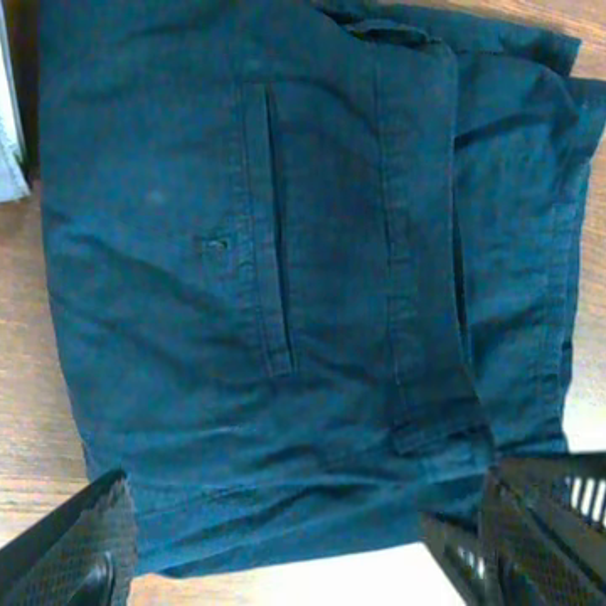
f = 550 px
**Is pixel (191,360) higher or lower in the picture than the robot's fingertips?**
In the picture, pixel (191,360) appears higher than the robot's fingertips.

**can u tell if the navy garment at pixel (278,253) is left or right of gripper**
Aligning the TCP with the navy garment requires a shift to the left.

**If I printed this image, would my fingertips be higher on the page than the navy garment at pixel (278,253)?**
No.

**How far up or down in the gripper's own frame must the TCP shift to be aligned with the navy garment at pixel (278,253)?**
The up/down move of the end effector in its own frame that lines it up with the navy garment at pixel (278,253) is 2.5 centimeters down.

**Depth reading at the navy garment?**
Relative to the camera, the navy garment sits at a depth of 27.2 centimeters.

